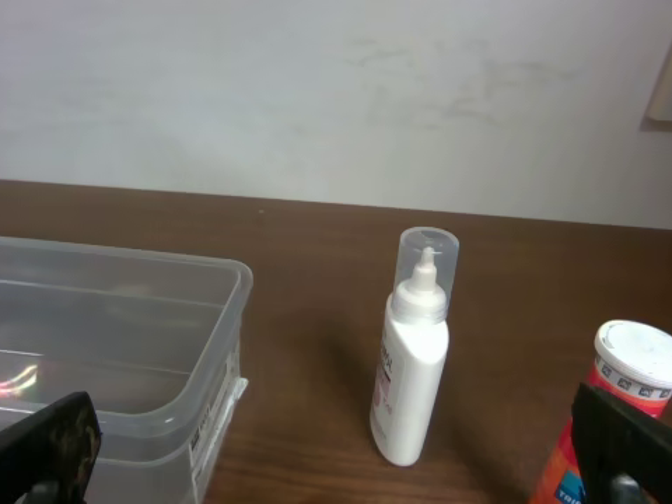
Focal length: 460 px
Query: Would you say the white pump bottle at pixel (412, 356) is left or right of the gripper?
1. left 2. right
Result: 2
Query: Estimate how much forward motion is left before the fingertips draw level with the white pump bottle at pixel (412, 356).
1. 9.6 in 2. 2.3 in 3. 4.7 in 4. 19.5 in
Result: 3
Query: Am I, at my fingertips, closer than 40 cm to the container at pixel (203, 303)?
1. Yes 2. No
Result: 1
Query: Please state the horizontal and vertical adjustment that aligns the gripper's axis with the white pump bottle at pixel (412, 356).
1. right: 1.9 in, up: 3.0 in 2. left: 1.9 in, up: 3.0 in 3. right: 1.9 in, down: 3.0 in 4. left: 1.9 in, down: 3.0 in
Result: 3
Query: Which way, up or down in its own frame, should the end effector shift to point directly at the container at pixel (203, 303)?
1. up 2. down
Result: 2
